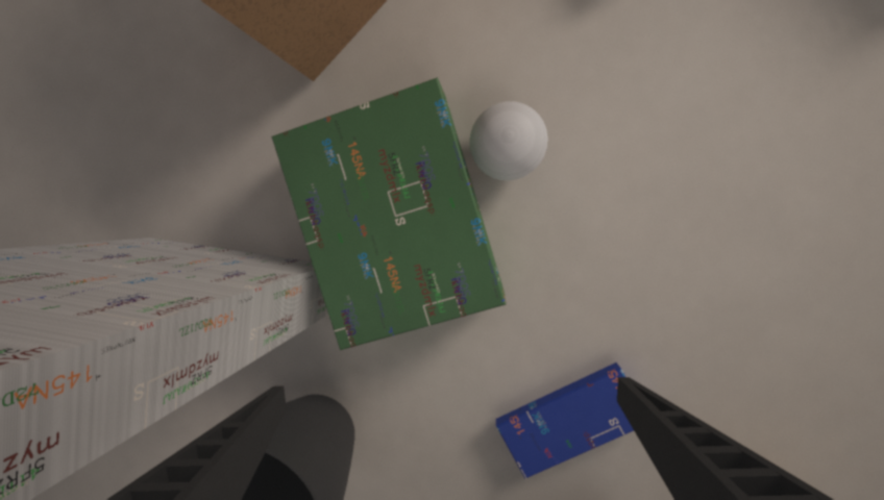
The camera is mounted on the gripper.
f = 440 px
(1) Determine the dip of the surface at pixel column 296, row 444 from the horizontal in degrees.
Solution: 84
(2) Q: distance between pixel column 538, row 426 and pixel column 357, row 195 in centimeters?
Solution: 14.2
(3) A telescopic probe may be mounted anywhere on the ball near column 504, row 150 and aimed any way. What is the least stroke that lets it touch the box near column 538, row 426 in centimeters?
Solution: 10.2
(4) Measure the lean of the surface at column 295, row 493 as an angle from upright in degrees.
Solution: 13
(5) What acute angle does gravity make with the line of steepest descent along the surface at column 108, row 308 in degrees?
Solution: 0
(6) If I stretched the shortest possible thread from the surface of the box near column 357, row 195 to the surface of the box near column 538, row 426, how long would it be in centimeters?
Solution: 5.6
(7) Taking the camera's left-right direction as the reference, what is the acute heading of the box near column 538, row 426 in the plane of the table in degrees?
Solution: 29
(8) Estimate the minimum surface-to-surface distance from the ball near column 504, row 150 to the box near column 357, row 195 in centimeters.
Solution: 0.4
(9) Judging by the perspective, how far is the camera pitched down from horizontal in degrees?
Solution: 82
